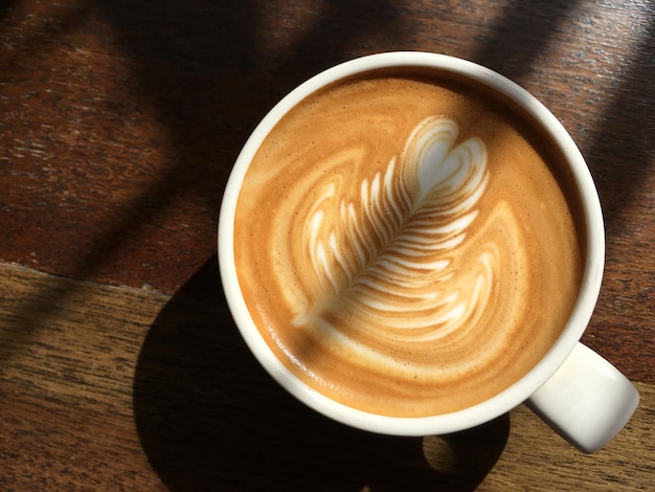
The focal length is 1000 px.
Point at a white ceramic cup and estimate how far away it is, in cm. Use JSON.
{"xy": [551, 379], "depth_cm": 26.2}
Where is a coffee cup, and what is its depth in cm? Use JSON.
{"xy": [422, 253], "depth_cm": 26.5}
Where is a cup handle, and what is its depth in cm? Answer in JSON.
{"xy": [586, 400], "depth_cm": 26.2}
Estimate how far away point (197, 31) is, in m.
0.311
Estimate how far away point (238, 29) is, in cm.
31.0
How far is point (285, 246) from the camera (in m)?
0.266
